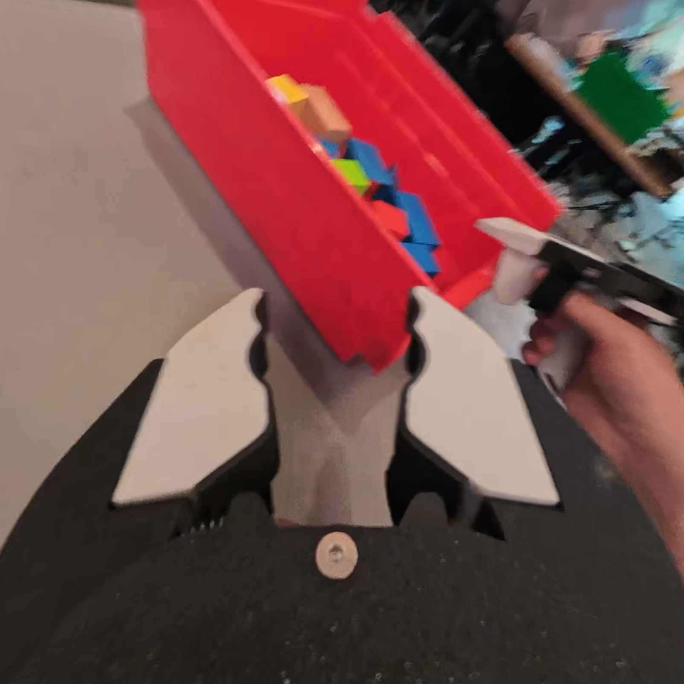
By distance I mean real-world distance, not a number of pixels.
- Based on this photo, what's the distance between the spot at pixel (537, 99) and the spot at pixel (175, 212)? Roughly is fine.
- Just about 192 cm.
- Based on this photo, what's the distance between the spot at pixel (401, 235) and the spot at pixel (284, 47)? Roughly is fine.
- Just about 21 cm.
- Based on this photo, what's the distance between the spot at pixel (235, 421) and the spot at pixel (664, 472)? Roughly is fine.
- Just about 25 cm.
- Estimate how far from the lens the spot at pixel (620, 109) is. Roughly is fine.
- Maybe 104 cm.
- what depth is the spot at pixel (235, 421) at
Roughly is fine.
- Around 7 cm.
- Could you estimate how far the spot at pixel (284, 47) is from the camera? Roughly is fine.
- Somewhere near 29 cm.
